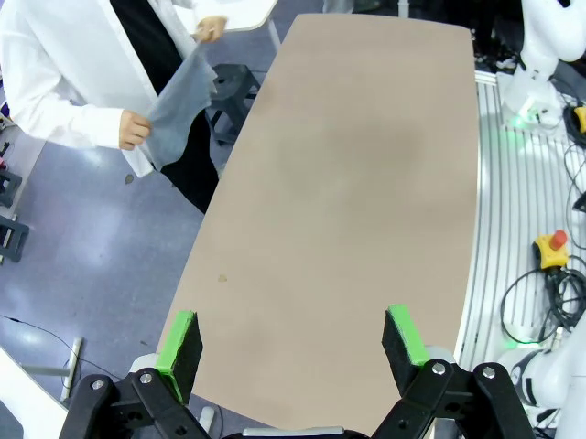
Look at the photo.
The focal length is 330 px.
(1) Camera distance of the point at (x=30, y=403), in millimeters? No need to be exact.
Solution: 689 millimetres
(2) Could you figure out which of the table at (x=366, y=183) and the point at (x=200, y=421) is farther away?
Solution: the point at (x=200, y=421)
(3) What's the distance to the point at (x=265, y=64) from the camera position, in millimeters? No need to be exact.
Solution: 2220 millimetres
